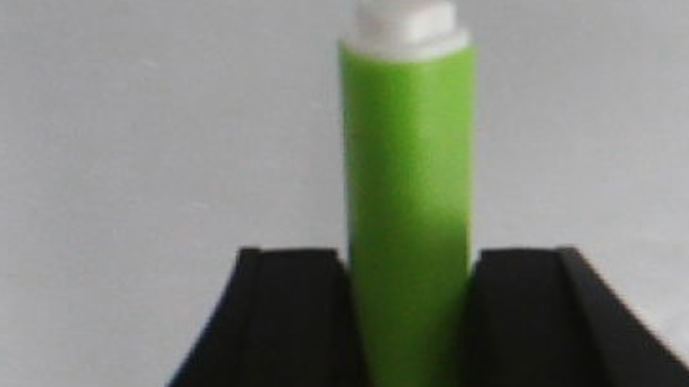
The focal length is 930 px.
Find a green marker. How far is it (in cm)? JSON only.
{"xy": [406, 53], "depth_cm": 9.3}
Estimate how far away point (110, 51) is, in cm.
20.9
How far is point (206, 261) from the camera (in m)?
0.209
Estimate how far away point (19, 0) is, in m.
0.210
